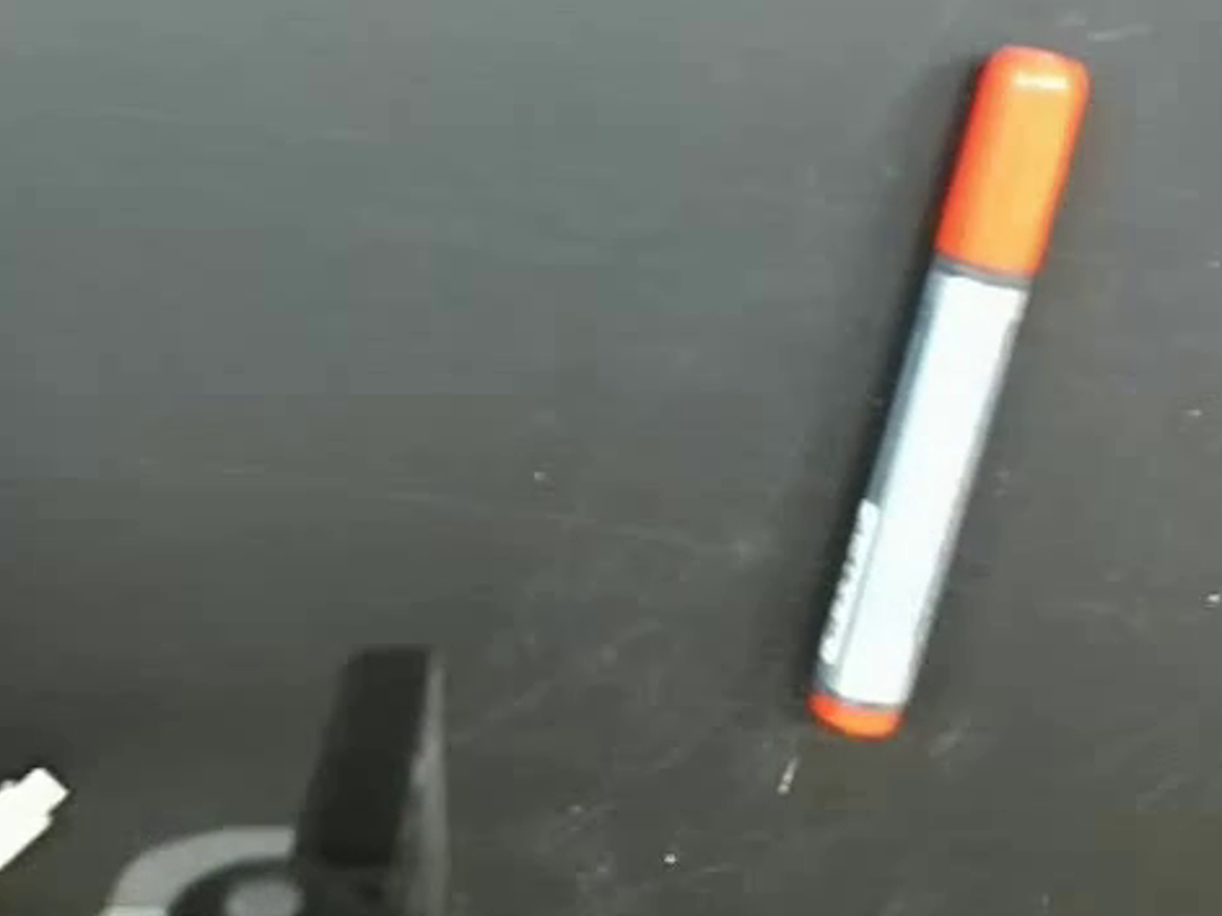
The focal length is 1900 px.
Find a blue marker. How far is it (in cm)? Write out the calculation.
Position in the image: (943, 411)
Edges: (845, 736), (1043, 50)
Apparent size = sqrt((1043 - 845)^2 + (736 - 50)^2) = 714 px
Actual size: about 13.2 cm
Distance = focal length * actual size / apparent size = 1900 * 13.2 / 714 = 35.1 cm
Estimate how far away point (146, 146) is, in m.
0.333
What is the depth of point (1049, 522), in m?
0.371
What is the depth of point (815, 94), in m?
0.337
